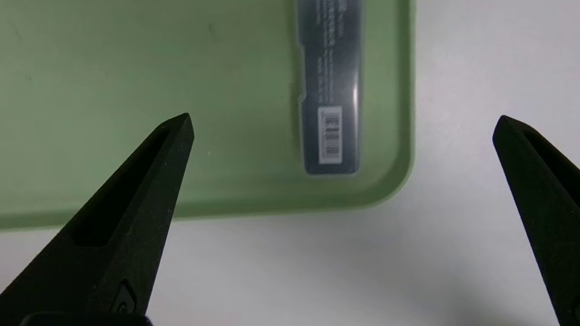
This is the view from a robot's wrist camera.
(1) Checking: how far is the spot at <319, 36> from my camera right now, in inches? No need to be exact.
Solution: about 8 in
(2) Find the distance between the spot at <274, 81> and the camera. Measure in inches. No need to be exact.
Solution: about 9 in
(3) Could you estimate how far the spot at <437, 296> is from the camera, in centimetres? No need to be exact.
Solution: about 29 cm
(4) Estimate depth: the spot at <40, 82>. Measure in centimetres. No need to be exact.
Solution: about 24 cm
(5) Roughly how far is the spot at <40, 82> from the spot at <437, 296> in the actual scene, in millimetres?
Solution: about 300 mm
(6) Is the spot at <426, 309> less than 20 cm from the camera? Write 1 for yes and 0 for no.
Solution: 0
